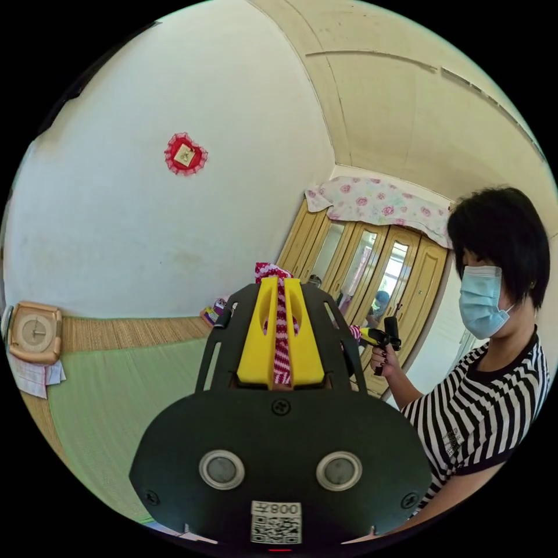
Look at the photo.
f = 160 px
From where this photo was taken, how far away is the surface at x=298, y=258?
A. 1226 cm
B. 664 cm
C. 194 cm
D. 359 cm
C. 194 cm
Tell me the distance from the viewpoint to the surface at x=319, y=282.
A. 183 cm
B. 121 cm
A. 183 cm
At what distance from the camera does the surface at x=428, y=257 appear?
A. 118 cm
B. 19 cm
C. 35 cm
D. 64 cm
A. 118 cm
